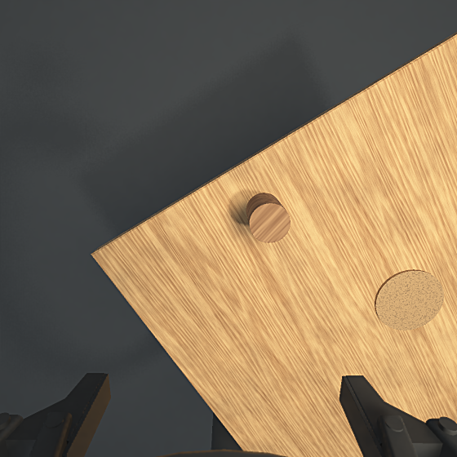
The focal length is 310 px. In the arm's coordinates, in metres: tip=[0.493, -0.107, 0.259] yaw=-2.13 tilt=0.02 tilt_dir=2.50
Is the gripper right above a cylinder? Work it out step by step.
Cylinder: pixel (267, 218)
Spot straight below the gripper: (227, 205)
Offset right in the image: about 0.042 m
Offset up in the image: about 0.000 m
Image right, in the arm's axes = (cos(yaw), sin(yaw)) = (cos(-2.13), sin(-2.13)) = (-0.531, -0.848)
Image up, in the arm's axes = (-sin(yaw), cos(yaw)) = (0.848, -0.531)
Move = offset right * image right + offset up * image up = 0.042 * (-0.531, -0.848) + 0.000 * (0.848, -0.531) = (-0.022, -0.036) m
Goal = tip + move = (0.493, -0.107) + (-0.022, -0.036) = (0.471, -0.143) m
Length of the move = sqrt((-0.022)^2 + (-0.036)^2) = 0.042 m
Lined up (within 0.02 m)? 0.042 >= 0.02, so no
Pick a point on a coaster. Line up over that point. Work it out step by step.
Coaster: pixel (409, 299)
Spot straight below the gripper: (227, 205)
Offset right in the image: about 0.248 m
Offset up in the image: about -0.128 m
Image right, in the arm's axes = (cos(yaw), sin(yaw)) = (cos(-2.13), sin(-2.13)) = (-0.531, -0.848)
Image up, in the arm's axes = (-sin(yaw), cos(yaw)) = (0.848, -0.531)
Move = offset right * image right + offset up * image up = 0.248 * (-0.531, -0.848) + (-0.128) * (0.848, -0.531) = (-0.240, -0.142) m
Goal = tip + move = (0.493, -0.107) + (-0.240, -0.142) = (0.253, -0.249) m
Length of the move = sqrt((-0.240)^2 + (-0.142)^2) = 0.279 m
Already lined up (within 0.02 m)? 0.279 >= 0.02, so no
